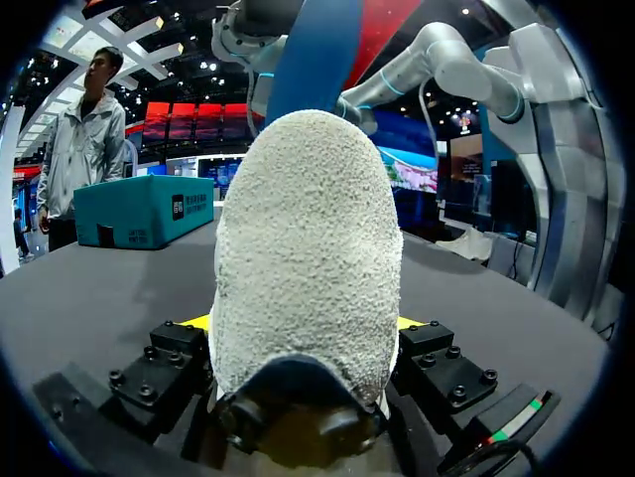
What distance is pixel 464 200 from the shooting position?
378.9cm

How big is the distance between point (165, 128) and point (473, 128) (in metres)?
7.846

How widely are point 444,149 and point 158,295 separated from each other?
589.7cm

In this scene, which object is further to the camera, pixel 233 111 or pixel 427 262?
pixel 233 111

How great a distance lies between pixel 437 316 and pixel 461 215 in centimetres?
504.4

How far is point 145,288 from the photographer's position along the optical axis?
7.24 inches

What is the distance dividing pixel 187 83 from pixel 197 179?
225.69 inches

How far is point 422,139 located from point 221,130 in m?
4.724

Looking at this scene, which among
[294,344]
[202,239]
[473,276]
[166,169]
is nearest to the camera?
[294,344]

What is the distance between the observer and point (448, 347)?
6.0cm

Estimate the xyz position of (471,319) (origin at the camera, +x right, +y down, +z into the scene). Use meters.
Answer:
(0.159, 0.080, 0.150)

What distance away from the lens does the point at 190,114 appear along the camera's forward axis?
14.054ft

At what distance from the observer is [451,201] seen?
13.720 ft

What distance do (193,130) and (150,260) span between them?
582.8cm

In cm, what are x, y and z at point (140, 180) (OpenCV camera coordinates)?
(-31.0, -10.5, 27.8)

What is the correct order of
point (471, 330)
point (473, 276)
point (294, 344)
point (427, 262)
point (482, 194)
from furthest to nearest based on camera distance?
point (482, 194), point (427, 262), point (473, 276), point (471, 330), point (294, 344)

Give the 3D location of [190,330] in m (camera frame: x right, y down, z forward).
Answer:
(-0.048, 0.037, 0.067)

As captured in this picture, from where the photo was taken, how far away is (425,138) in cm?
266.1

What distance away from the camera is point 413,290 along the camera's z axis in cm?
22.3

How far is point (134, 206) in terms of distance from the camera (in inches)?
11.30

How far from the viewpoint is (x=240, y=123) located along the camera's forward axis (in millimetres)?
4764

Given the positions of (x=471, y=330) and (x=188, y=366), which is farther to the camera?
(x=471, y=330)

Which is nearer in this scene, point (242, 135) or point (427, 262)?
point (427, 262)
